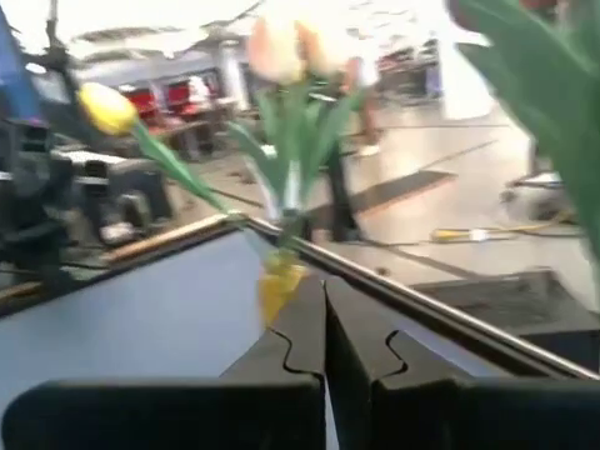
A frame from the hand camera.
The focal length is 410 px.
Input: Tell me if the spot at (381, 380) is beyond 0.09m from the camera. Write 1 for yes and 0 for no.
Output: 0
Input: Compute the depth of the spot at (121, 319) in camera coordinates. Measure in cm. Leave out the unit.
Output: 57.0
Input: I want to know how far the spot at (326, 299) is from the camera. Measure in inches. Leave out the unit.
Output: 3.5
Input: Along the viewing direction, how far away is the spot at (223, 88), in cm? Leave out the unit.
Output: 482.8
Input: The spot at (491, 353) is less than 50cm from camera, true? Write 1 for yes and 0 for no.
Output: 1
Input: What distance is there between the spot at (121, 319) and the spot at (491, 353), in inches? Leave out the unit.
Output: 18.7
